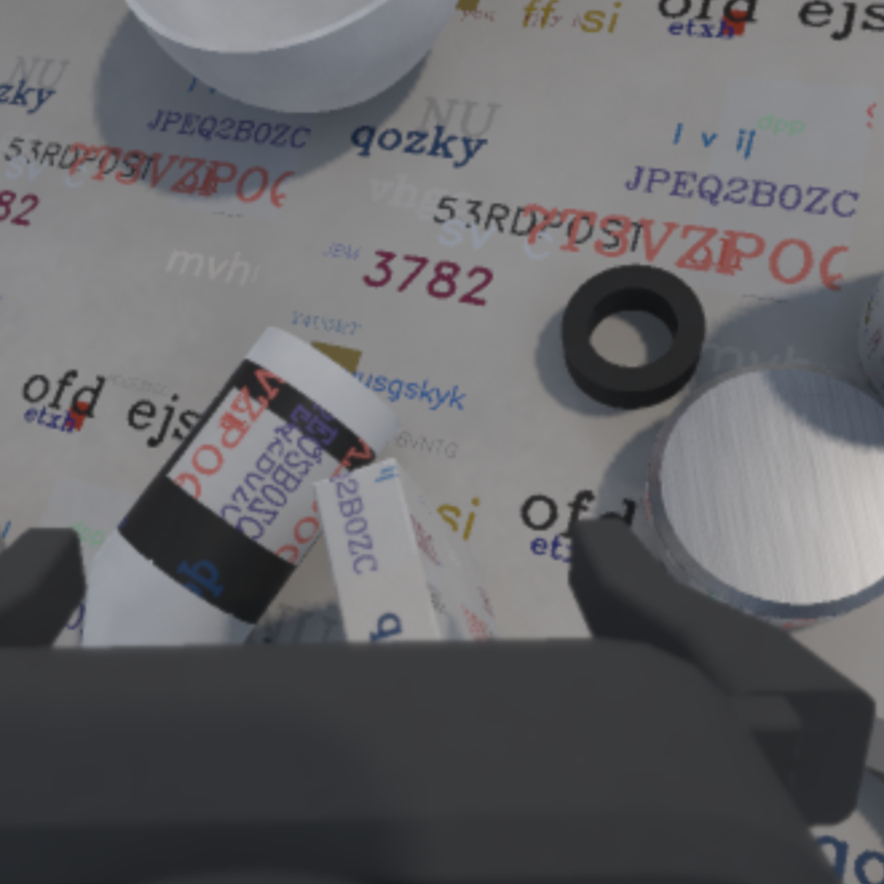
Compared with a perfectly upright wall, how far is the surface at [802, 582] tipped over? 90 deg.
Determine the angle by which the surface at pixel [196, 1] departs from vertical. 29 deg.
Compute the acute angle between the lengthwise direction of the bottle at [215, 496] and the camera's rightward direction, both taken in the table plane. 54 deg.
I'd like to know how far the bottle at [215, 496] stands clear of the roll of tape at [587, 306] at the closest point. 6.7 cm.
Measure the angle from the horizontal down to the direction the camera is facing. 69 deg.
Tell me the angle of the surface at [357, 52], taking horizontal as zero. 83 deg.
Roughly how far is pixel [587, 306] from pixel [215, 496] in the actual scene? 15.4 cm.
